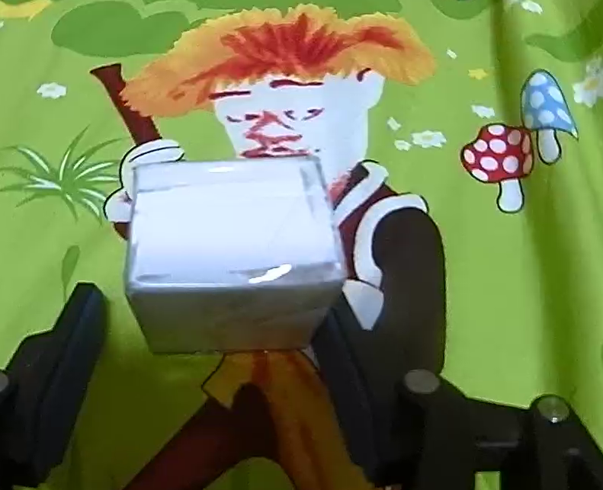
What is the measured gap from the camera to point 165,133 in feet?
0.53

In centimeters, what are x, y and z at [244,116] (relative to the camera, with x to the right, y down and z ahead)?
(-2.1, -4.8, 16.9)

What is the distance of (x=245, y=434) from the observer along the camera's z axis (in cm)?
11.3

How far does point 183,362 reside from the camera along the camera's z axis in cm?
12.0

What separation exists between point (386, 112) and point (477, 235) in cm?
6.0

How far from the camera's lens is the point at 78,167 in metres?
0.15

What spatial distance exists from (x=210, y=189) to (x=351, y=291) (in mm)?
57

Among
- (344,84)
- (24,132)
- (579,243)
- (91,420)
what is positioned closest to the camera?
(91,420)

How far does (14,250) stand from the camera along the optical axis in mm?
130

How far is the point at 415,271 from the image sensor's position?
0.464 feet

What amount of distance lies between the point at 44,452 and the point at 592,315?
0.14m

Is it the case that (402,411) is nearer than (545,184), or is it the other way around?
(402,411)

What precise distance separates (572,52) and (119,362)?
0.655ft

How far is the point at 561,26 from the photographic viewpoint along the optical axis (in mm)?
166

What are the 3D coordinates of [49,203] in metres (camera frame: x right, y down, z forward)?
(-0.084, -0.012, 0.141)

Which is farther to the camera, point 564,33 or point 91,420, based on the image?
point 564,33

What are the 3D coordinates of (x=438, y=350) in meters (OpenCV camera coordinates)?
(0.040, 0.031, 0.129)

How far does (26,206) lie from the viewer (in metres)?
0.14

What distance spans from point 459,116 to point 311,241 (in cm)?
11.3

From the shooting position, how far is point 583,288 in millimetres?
129

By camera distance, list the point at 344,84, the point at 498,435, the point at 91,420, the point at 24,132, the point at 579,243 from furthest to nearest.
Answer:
the point at 344,84
the point at 24,132
the point at 579,243
the point at 91,420
the point at 498,435

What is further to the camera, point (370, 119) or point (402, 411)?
point (370, 119)

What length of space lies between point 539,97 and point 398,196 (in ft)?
0.23
